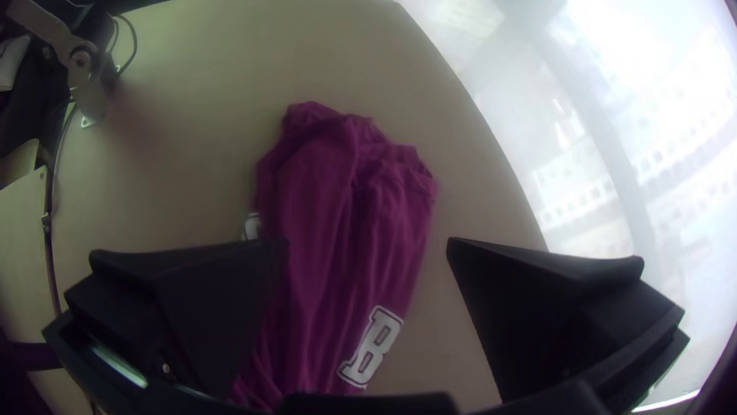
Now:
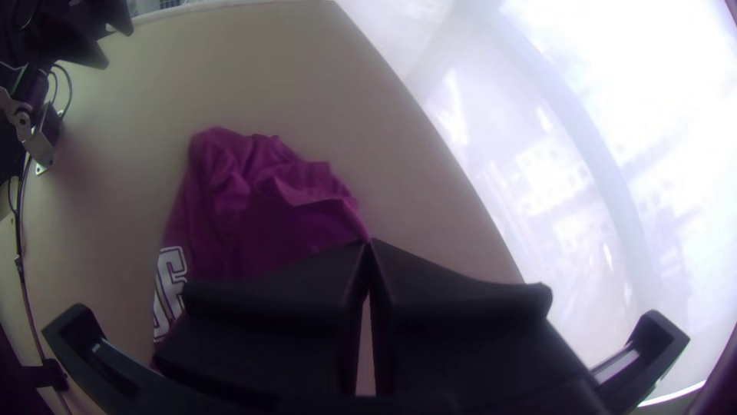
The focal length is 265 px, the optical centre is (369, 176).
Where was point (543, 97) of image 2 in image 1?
[579, 113]
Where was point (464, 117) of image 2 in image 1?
[506, 123]
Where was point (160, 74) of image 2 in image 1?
[238, 42]
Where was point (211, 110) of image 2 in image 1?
[299, 84]
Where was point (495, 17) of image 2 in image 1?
[543, 35]
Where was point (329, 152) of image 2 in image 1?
[411, 138]
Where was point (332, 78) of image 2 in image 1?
[406, 73]
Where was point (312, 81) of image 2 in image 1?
[389, 72]
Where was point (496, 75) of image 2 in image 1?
[539, 88]
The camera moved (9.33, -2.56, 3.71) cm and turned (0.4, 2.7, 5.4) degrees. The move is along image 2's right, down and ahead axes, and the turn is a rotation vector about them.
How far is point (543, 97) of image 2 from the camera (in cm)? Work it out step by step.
In image 1: (579, 113)
Lens distortion: too large to triangulate
Depth: about 46.0 cm
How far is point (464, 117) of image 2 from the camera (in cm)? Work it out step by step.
In image 1: (506, 123)
Lens distortion: too large to triangulate
Depth: about 64.7 cm
